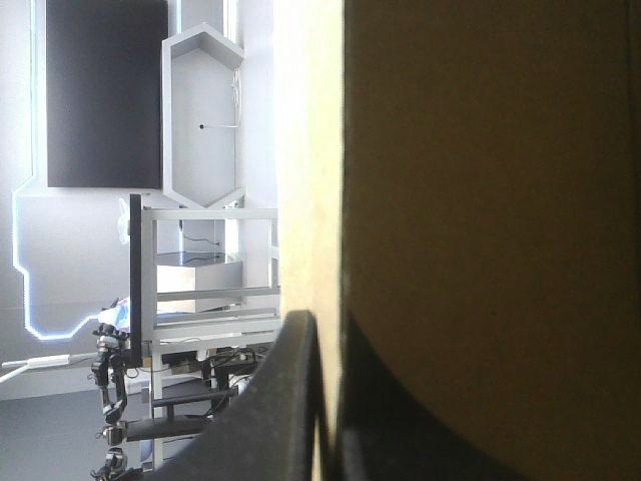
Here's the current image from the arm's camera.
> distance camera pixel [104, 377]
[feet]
~9.3 feet.
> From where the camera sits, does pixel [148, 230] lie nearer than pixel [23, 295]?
Yes.
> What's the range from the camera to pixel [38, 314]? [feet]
~15.9 feet.
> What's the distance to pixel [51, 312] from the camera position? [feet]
~15.9 feet.
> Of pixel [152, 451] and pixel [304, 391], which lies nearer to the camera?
Pixel [304, 391].
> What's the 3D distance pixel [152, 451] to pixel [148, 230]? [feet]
~4.7 feet.
